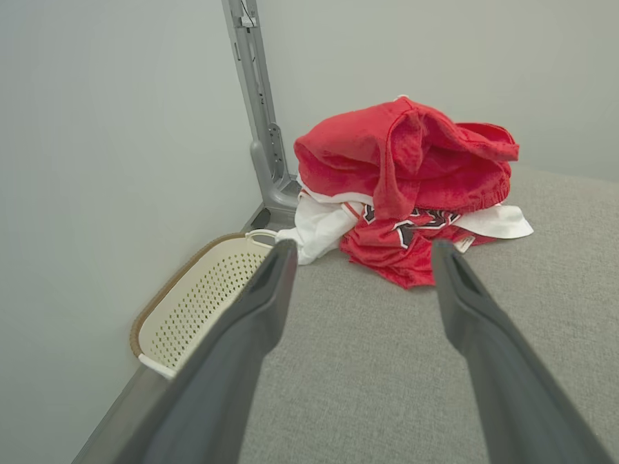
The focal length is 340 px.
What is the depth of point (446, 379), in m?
0.261
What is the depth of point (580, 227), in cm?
37.4
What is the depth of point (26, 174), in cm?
36.7
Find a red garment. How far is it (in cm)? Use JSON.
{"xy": [388, 151], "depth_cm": 25.9}
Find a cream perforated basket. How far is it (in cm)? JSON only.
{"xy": [179, 315], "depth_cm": 61.7}
